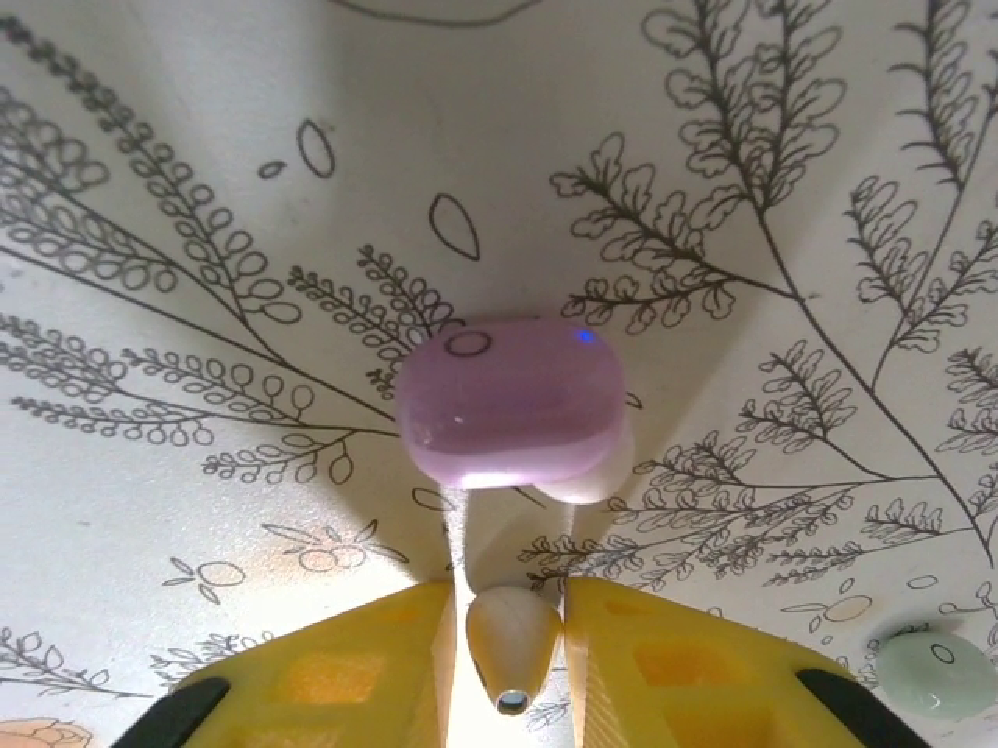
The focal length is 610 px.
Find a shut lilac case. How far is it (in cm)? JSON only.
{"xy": [509, 405], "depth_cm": 5.3}
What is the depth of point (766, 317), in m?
0.066
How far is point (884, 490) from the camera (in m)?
0.090
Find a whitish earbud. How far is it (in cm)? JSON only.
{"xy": [513, 638], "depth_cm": 8.3}
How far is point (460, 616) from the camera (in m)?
0.095
